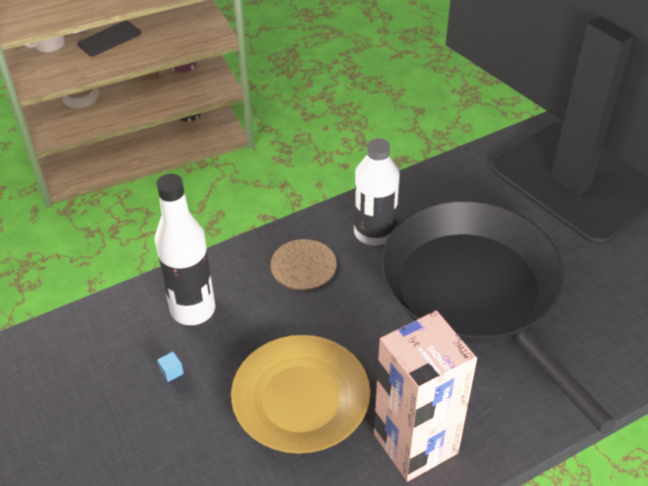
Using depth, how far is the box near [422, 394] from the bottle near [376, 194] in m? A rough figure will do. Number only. 0.4
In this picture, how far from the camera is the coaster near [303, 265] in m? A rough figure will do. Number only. 1.3
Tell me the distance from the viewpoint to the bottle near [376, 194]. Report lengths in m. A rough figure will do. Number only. 1.2
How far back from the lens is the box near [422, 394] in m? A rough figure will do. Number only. 0.9
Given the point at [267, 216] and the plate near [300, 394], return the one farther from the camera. point at [267, 216]
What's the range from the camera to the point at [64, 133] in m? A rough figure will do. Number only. 2.3
